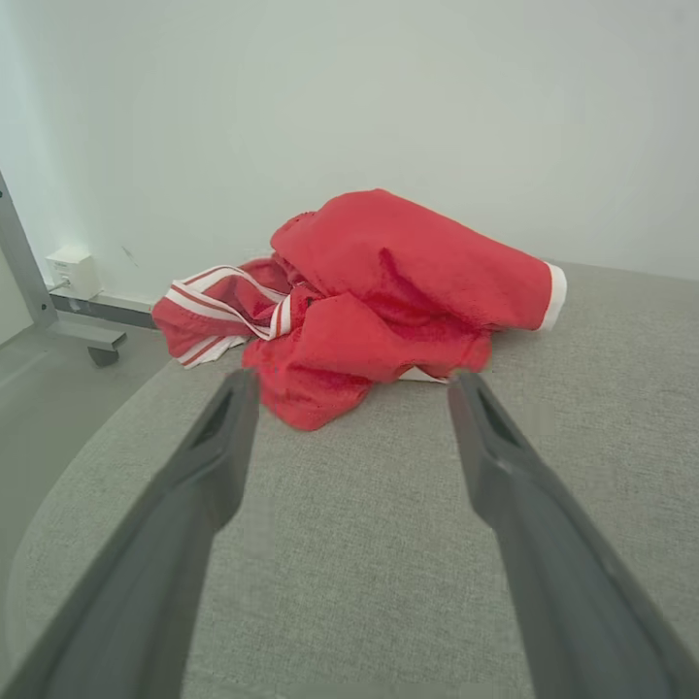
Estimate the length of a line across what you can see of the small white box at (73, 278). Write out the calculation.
Real size ≈ 10.5 cm
Edge pixels: (64, 248), (80, 298)
Apparent size = sqrt((80 - 64)^2 + (298 - 248)^2) = 52 px
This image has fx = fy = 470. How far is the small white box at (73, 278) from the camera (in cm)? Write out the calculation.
Distance from the camera = focal length * real size / apparent size = 470 * 10.5 / 52 = 94.9 cm
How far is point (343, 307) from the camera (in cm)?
31.3
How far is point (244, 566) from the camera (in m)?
0.247
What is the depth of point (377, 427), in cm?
30.3
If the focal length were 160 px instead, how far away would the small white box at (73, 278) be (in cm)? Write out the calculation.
Distance from the camera = focal length * real size / apparent size = 160 * 10.5 / 52 = 32.3 cm
